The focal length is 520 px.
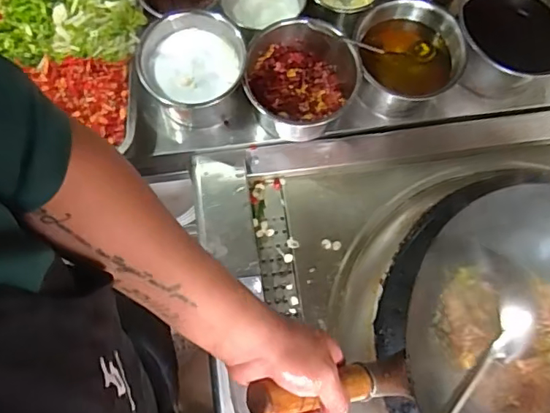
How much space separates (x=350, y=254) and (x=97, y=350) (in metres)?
0.487

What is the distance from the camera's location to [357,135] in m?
0.770

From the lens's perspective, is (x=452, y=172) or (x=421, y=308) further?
(x=452, y=172)

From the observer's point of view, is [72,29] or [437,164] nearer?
[72,29]

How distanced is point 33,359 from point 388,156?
62.4 cm

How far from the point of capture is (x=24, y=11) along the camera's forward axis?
2.350 feet

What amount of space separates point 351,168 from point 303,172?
72mm

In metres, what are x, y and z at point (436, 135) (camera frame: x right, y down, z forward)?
(0.238, -0.105, 0.781)

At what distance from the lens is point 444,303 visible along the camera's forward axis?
0.675m

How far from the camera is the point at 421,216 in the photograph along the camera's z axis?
0.716m

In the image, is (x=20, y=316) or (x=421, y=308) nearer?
(x=20, y=316)

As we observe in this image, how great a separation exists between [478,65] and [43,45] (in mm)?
618

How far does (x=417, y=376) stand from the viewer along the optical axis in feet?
1.983

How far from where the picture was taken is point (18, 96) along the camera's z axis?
11.78 inches

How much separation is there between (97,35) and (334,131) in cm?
35.9

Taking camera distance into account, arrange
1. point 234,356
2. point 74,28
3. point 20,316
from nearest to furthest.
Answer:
point 20,316 < point 234,356 < point 74,28

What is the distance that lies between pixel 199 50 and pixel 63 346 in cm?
51.1

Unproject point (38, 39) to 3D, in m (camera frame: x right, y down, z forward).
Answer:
(-0.333, -0.234, 0.721)

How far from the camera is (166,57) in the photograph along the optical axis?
707 mm

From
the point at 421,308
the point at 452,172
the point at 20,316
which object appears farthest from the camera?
the point at 452,172

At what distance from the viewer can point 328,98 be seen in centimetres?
76.3

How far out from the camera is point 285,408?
0.436 m

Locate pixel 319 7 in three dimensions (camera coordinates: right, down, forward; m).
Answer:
(0.062, -0.281, 0.737)
